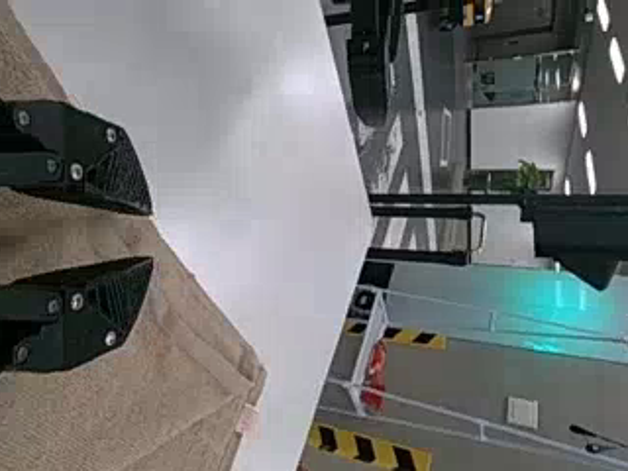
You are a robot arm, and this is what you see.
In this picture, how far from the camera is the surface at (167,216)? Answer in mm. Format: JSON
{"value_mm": 322}
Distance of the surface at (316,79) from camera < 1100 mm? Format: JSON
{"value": true}
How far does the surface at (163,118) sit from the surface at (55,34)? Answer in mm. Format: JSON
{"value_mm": 91}
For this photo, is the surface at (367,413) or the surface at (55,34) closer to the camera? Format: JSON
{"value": "surface at (55,34)"}
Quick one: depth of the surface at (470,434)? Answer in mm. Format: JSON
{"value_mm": 1832}
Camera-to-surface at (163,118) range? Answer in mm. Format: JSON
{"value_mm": 316}
